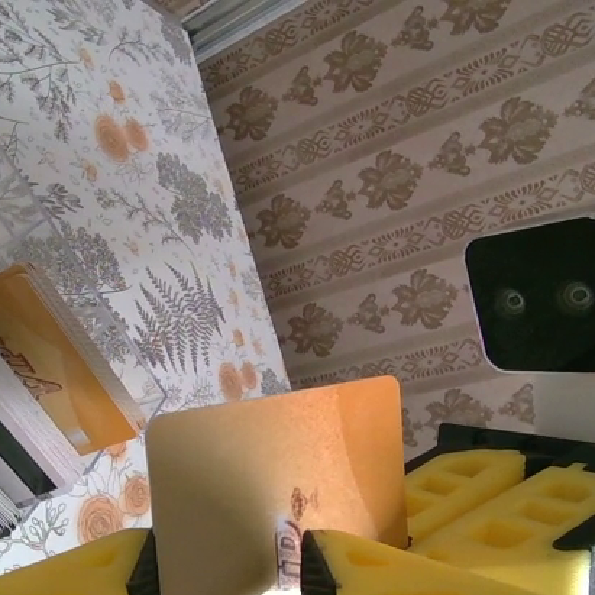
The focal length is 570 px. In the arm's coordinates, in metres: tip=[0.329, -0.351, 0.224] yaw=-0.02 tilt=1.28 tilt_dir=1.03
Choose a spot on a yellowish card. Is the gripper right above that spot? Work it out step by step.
Yellowish card: at (5, 304)
Where the gripper would land: (228, 555)
Error right in the picture ≈ 0.023 m, ignoring height (the point only appears left of the landing spot because of the viewpoint)
Error up in the picture ≈ 0.109 m
Picture right, in the arm's axes = (cos(yaw), sin(yaw)) = (cos(-0.02), sin(-0.02)) = (1.000, -0.020)
Picture up, in the arm's axes = (-sin(yaw), cos(yaw)) = (0.020, 1.000)
Move = error right × picture right + error up × picture up = 0.023 × (1.000, -0.020) + 0.109 × (0.020, 1.000) = (0.025, 0.109) m
New position = tip + move = (0.329, -0.351) + (0.025, 0.109) = (0.354, -0.242) m
Length of the move = √(0.025² + 0.109²) = 0.112 m
Lined up (within 0.02 m)? 0.112 ≥ 0.02, so no
